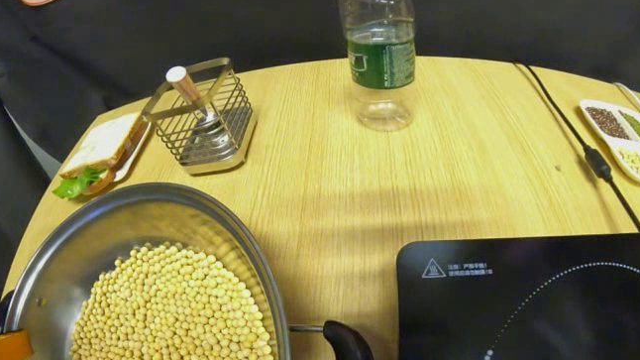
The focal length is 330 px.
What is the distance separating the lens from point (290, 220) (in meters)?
0.249

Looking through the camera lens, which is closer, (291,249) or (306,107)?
(291,249)

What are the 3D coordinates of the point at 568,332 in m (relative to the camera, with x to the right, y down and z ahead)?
(0.147, 0.084, 0.128)

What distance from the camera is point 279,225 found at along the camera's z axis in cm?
24.6

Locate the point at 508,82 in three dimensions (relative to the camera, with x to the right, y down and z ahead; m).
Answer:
(0.233, -0.160, 0.354)

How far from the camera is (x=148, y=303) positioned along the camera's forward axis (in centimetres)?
19.7

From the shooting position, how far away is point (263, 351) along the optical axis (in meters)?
0.159

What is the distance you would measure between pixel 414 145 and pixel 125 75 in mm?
597

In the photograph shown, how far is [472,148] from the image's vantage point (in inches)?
11.02

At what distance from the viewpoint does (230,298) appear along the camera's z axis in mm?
187

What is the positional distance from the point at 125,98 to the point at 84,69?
0.437 ft

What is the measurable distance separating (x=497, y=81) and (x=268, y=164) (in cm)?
30.4

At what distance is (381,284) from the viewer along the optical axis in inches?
7.78

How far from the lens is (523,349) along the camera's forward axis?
12.9 cm

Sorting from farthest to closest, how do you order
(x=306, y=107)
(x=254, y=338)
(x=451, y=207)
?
1. (x=306, y=107)
2. (x=451, y=207)
3. (x=254, y=338)

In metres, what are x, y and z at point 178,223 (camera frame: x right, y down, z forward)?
(-0.094, 0.029, 0.204)

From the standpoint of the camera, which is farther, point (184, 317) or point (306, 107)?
point (306, 107)

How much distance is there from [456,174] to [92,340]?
336 mm

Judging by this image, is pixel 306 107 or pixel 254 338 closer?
pixel 254 338

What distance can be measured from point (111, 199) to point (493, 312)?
0.873 ft

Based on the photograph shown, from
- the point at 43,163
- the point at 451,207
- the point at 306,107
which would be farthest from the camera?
the point at 43,163

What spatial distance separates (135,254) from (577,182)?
38.7cm

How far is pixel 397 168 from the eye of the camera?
0.897 ft
